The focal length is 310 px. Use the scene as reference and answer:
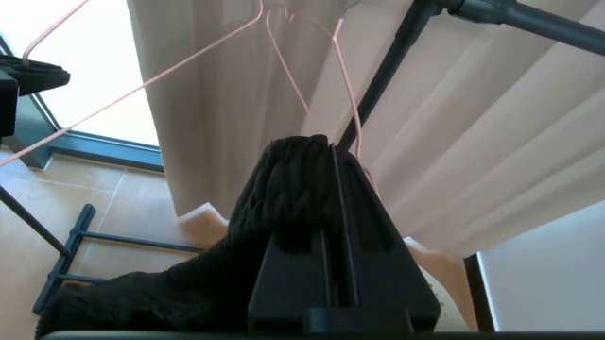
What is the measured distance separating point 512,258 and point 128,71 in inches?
63.19

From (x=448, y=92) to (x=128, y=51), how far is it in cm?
96.1

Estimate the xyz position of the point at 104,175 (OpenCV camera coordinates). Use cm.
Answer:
(-83.6, 2.4, 130.2)

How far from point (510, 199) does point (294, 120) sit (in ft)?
2.571

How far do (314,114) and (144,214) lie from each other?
0.905 m

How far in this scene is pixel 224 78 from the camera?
69.9cm

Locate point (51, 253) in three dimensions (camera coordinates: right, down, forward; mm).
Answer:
(-898, 306, 1094)

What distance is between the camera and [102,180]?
1.287 metres

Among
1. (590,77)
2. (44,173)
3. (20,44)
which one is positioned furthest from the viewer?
(44,173)

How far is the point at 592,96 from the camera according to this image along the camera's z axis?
0.635 m

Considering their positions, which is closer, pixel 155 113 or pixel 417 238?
pixel 155 113

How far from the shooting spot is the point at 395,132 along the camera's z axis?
29.53 inches

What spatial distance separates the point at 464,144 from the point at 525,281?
728 millimetres

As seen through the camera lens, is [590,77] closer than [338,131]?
Yes

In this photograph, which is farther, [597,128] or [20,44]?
[20,44]

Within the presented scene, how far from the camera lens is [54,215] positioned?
1.165 m

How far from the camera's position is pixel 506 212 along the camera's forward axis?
3.546ft

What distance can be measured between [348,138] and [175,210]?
37.62 inches

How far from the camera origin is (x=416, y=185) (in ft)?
3.109

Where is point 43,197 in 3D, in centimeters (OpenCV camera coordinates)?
(-101.1, 11.2, 119.1)

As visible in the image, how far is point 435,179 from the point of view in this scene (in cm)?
91.6

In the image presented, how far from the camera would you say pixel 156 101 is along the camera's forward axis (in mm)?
740

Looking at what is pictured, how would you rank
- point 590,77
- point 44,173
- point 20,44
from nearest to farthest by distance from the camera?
1. point 590,77
2. point 20,44
3. point 44,173
